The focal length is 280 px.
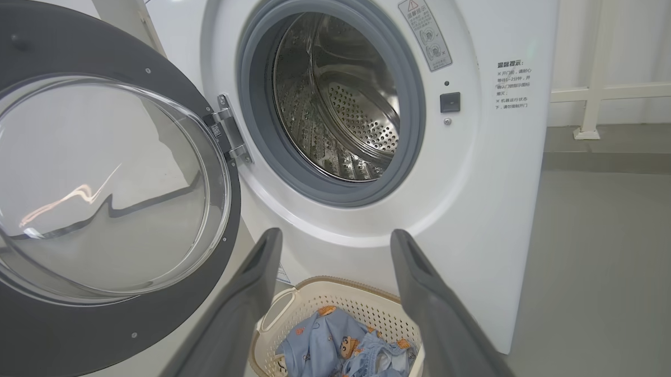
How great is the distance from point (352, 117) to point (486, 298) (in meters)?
0.51

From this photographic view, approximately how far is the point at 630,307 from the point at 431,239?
0.44 meters

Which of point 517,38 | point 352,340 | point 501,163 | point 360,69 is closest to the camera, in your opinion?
point 517,38

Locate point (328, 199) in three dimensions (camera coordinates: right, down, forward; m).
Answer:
(-0.013, 0.021, 0.504)

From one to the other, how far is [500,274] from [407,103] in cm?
26.7

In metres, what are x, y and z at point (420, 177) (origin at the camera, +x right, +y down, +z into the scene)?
(0.117, -0.016, 0.389)

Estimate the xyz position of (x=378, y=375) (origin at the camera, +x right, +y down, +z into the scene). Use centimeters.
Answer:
(6.4, 27.8, 40.3)

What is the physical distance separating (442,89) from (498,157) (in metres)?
0.10

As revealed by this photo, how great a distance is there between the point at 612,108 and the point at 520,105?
93.2 centimetres

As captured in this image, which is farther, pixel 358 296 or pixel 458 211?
pixel 358 296

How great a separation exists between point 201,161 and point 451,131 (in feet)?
1.35

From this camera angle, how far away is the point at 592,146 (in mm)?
822

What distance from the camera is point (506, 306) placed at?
1.326 ft

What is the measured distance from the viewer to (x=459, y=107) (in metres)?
0.31

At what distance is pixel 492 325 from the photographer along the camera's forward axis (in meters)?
0.44

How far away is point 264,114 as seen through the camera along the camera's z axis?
19.93 inches

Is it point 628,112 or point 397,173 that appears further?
point 628,112

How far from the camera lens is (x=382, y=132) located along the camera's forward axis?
2.388 ft

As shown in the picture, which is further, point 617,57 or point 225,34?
point 617,57

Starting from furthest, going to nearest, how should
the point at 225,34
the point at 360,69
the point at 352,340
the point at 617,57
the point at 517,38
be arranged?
the point at 617,57 → the point at 360,69 → the point at 352,340 → the point at 225,34 → the point at 517,38

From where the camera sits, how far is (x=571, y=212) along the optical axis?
740 mm

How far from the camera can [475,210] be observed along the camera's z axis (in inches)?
13.79

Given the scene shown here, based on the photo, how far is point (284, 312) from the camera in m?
0.52
